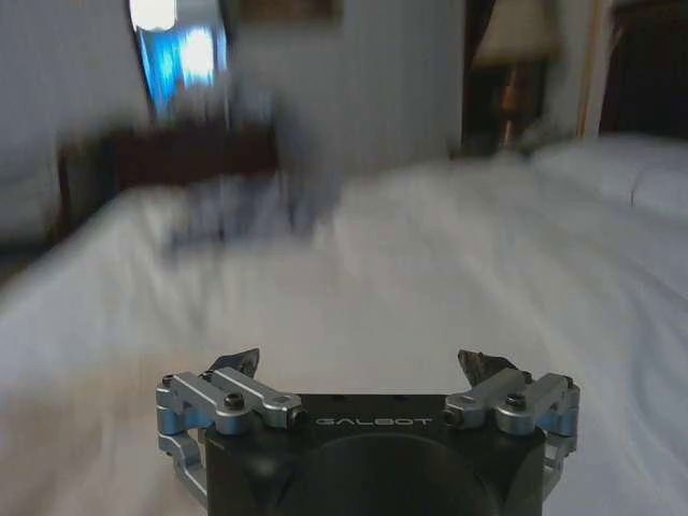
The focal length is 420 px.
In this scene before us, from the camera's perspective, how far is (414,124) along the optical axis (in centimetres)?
352.6

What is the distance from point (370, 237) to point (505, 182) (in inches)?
19.35

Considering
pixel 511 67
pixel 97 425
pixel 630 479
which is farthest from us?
pixel 511 67

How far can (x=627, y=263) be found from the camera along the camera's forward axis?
662 mm

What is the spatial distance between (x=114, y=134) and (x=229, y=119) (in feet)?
2.55

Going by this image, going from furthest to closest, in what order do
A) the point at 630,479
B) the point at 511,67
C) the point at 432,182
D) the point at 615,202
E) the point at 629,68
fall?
the point at 511,67, the point at 629,68, the point at 432,182, the point at 615,202, the point at 630,479

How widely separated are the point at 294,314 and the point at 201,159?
250.7 cm

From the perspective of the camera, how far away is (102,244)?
127.7 centimetres

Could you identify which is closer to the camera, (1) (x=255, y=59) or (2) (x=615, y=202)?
(2) (x=615, y=202)

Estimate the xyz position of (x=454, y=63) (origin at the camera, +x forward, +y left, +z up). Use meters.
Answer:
(3.388, -0.935, 1.600)

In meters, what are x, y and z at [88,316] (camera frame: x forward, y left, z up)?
(0.822, 0.493, -0.110)

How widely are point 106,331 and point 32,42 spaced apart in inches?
130.61

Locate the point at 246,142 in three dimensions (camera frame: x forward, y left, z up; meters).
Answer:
(2.949, 0.646, 0.834)

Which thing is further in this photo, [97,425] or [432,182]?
[432,182]

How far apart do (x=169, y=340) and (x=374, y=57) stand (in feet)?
10.42

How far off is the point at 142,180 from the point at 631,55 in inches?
113.66

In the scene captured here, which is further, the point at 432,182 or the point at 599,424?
the point at 432,182

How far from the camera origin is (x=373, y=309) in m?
0.75

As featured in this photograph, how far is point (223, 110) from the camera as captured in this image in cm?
288.4

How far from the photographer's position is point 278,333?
0.72 m

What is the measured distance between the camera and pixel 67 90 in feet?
10.27

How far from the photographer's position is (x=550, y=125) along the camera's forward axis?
80.20 inches

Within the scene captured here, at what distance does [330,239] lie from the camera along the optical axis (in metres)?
1.15
